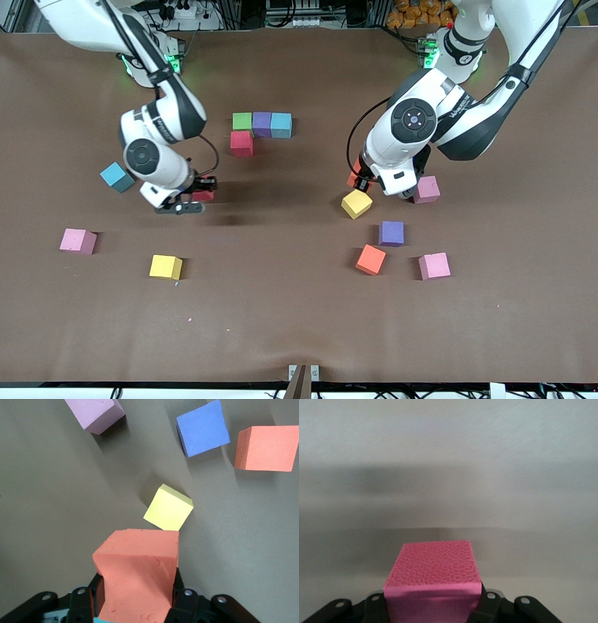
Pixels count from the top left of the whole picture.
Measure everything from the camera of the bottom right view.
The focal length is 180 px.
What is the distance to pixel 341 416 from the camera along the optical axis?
0.600 feet

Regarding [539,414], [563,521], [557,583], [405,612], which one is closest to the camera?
[405,612]

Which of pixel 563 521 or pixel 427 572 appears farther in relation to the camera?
pixel 563 521

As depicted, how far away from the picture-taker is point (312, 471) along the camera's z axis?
200mm

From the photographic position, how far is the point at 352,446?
0.627ft

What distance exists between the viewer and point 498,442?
0.185m

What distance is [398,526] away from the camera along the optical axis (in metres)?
0.215

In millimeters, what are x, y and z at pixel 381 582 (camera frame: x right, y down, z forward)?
(-88, 90, 230)

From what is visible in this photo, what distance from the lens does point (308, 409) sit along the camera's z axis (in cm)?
18.2

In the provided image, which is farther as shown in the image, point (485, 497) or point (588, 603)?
point (588, 603)

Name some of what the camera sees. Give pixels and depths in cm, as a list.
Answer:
- red block [432, 578]: 11.3 cm

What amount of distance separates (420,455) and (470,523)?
3.73 inches

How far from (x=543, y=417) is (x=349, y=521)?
239 millimetres

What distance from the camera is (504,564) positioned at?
0.228 metres

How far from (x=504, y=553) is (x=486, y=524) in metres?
0.045

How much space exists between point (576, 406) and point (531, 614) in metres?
0.192

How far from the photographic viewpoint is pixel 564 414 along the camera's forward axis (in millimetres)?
175

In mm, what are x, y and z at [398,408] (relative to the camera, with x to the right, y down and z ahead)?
(-51, -103, 179)
